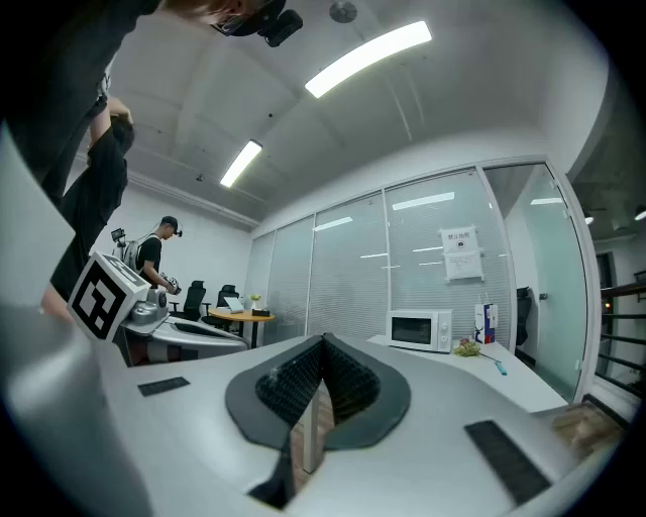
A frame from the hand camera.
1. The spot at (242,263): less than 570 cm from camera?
yes
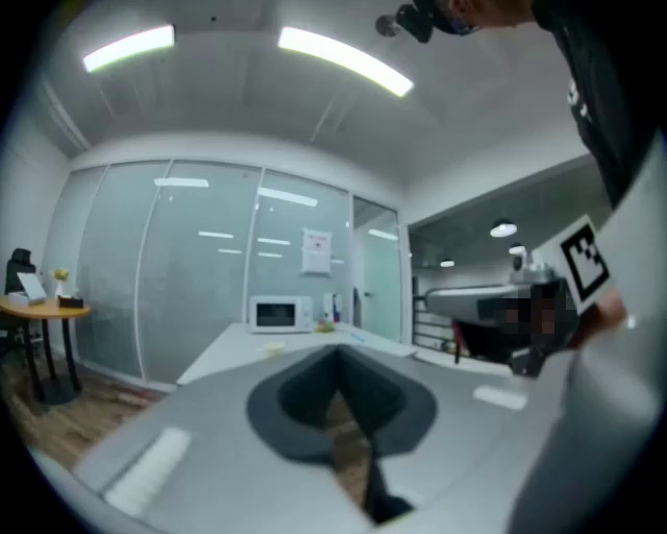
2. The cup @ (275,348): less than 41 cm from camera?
no
